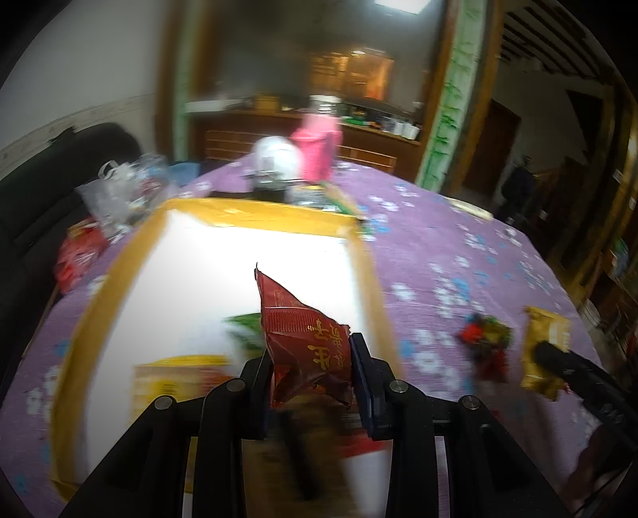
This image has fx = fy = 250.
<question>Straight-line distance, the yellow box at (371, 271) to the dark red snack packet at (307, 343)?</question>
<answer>14.6cm.</answer>
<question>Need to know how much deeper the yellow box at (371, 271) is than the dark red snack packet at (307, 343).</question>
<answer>13.2cm.</answer>
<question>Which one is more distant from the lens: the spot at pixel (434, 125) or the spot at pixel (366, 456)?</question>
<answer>The spot at pixel (434, 125).</answer>
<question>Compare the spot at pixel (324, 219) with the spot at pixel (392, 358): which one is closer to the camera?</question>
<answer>The spot at pixel (392, 358).</answer>
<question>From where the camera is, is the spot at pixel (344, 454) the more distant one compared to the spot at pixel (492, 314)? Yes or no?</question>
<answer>No.</answer>
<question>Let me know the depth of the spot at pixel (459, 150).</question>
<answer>103.4cm.</answer>
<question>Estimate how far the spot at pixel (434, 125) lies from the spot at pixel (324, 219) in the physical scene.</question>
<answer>108.6cm.</answer>
